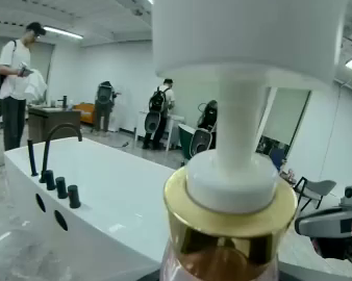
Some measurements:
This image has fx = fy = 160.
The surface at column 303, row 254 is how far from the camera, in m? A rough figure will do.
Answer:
1.04m, roughly.
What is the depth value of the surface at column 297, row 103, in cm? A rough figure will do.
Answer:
Maybe 302cm.
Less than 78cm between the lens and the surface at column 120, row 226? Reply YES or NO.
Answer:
YES.
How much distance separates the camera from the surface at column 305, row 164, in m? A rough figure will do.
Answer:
2.78m from the camera.
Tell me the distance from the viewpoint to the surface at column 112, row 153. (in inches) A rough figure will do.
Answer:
Estimated at 52in.
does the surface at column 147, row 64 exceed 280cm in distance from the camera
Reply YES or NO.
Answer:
YES.
